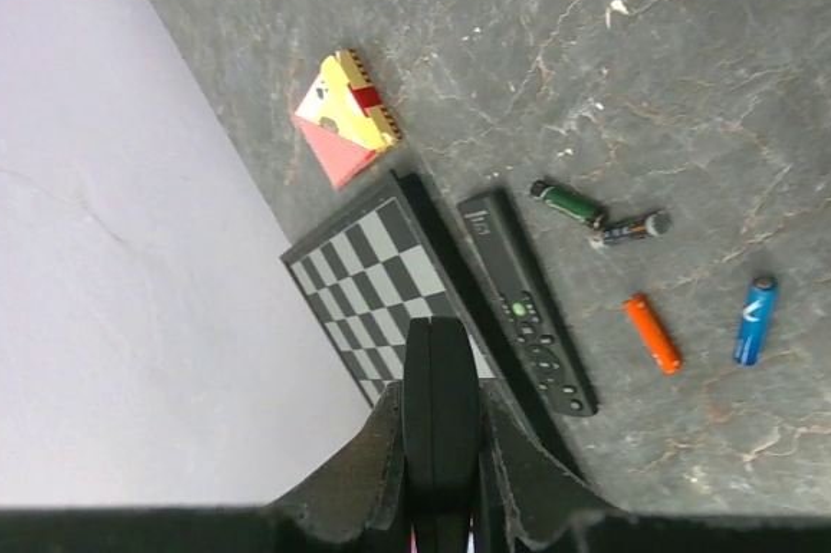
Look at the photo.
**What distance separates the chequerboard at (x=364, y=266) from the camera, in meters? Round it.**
Approx. 0.51 m

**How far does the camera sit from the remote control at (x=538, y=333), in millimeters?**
Approx. 379 mm

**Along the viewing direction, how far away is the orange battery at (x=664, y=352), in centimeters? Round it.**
Approx. 31 cm

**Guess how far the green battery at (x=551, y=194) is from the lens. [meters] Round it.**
Approx. 0.31 m

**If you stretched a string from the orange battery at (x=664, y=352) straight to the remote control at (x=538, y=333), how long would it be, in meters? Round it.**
Approx. 0.09 m

